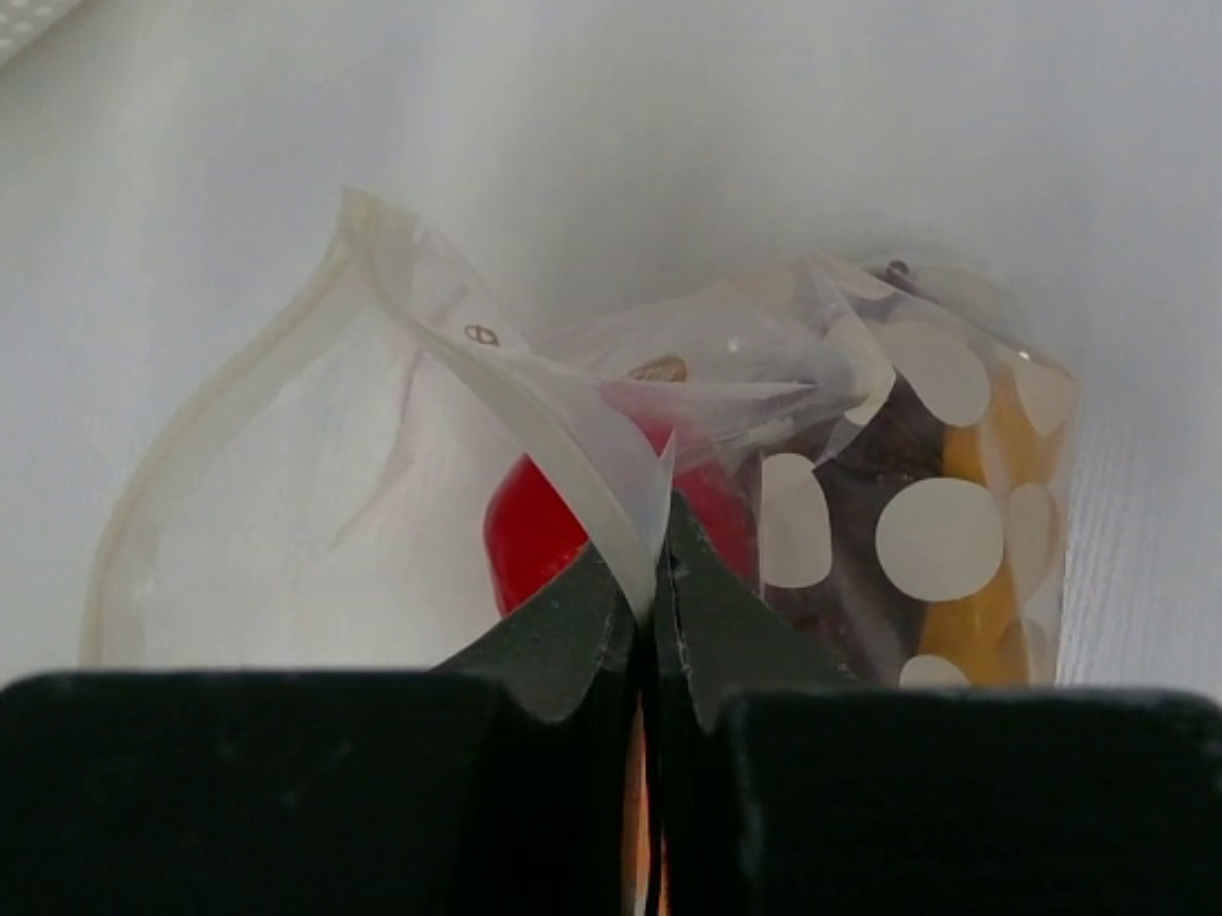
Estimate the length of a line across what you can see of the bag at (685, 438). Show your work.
True size ≈ 33.9 cm
Opposite edges: (169, 427), (1066, 447)
Size in pixels = √((1066 − 169)² + (447 − 427)²) = 897 px
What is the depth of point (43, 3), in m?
0.355
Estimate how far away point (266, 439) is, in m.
0.352
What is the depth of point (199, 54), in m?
0.363
